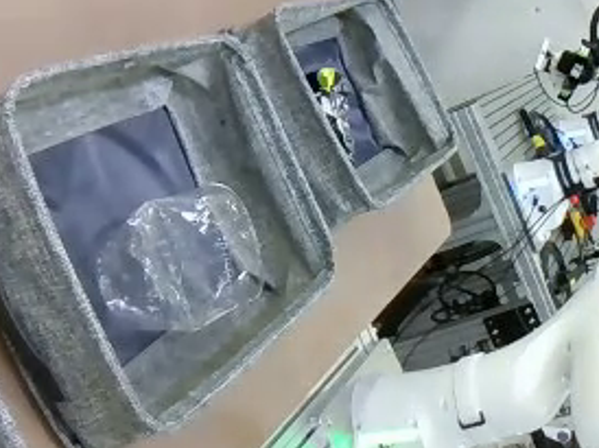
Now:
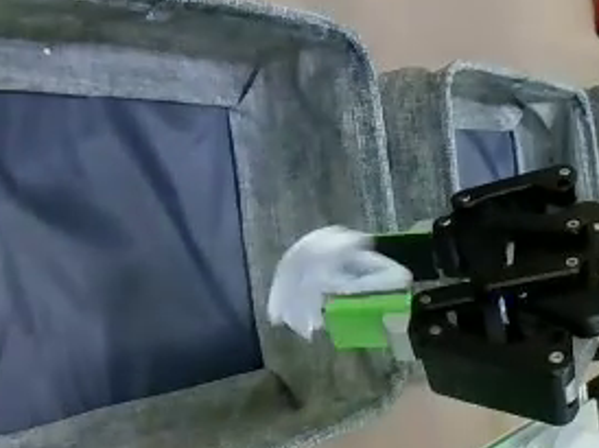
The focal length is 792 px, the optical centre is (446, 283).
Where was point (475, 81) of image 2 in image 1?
[74, 80]
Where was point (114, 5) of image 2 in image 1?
out of view
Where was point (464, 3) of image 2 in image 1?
out of view
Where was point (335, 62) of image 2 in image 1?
out of view
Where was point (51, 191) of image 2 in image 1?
out of view
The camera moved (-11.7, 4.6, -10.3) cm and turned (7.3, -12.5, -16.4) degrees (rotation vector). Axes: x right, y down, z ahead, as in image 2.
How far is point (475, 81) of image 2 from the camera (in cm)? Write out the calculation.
Same point in image 1: (74, 80)
Lens distortion: too large to triangulate
Depth by eye ≈ 61.7 cm
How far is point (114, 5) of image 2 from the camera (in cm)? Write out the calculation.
Same point in image 1: out of view, so can't triangulate
Depth by eye ≈ 32.1 cm
